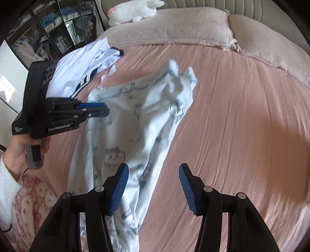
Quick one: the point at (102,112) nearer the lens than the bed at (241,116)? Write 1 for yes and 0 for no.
0

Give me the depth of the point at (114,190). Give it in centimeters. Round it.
~7 cm

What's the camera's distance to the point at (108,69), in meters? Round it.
~0.31 m

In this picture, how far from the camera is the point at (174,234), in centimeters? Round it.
~11 cm

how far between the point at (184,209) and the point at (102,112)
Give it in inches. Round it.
~8 in

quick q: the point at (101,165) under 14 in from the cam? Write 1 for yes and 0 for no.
1

